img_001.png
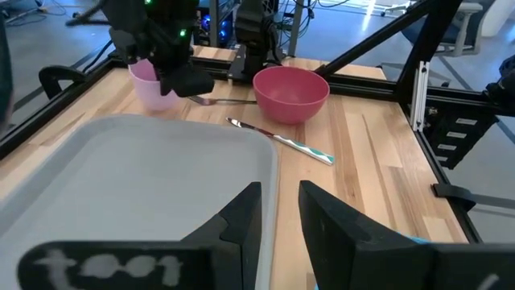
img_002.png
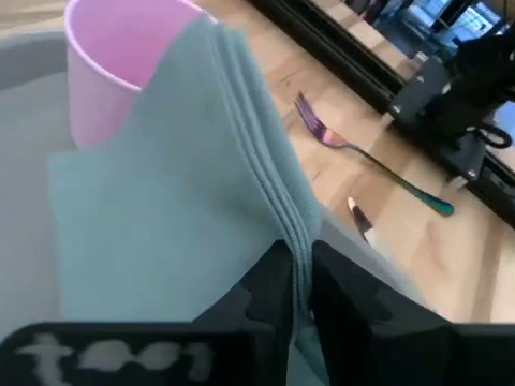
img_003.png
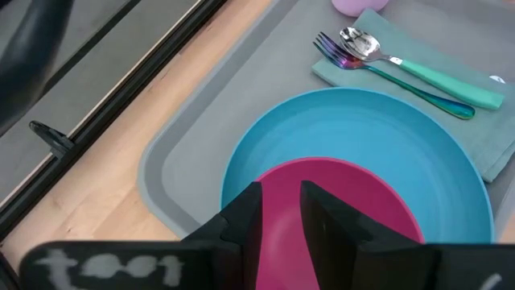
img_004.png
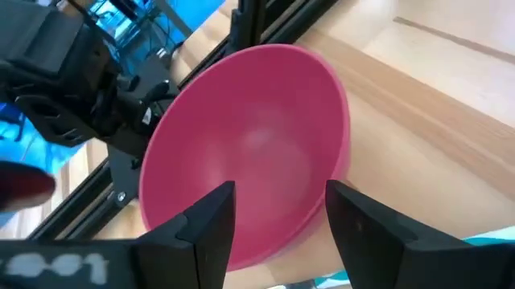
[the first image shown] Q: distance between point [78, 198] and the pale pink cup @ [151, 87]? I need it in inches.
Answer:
Measured in 3D, the distance from point [78, 198] to the pale pink cup @ [151, 87] is 8.6 inches.
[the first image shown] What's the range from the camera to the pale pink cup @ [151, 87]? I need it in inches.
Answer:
The camera is separated from the pale pink cup @ [151, 87] by 18.5 inches.
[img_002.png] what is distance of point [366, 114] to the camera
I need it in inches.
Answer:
Along the camera's viewing axis, point [366, 114] is 15.8 inches out.
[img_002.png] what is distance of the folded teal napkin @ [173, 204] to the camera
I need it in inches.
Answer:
Seen from the camera, the folded teal napkin @ [173, 204] lies at a depth of 5.4 inches.
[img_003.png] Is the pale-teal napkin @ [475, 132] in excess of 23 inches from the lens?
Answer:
no
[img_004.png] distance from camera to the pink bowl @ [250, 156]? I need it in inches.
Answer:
The pink bowl @ [250, 156] is at a depth of 8.5 inches.
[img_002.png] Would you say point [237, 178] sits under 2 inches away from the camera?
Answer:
no
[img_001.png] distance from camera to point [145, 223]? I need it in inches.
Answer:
The image puts point [145, 223] at a depth of 13.9 inches.
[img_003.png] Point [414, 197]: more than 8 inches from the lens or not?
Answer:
yes
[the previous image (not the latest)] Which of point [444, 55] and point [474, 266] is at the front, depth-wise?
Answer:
Between point [444, 55] and point [474, 266], the one closer to the camera is point [474, 266].
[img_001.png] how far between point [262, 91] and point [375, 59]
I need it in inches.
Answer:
Point [375, 59] lies at a distance from point [262, 91] of about 104.8 inches.
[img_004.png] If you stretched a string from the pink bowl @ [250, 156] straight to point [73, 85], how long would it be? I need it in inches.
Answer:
A string stretched from the pink bowl @ [250, 156] to point [73, 85] would measure 5.6 inches.
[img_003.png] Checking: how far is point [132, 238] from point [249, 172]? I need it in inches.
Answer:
As the crow flies, point [132, 238] to point [249, 172] is 6.4 inches.
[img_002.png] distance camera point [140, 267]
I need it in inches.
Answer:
The camera sees point [140, 267] at a depth of 5.8 inches.
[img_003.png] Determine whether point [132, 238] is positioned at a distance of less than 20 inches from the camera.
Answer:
yes
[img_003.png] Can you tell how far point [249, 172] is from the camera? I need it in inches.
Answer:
Point [249, 172] appears at a camera distance of 11.8 inches.
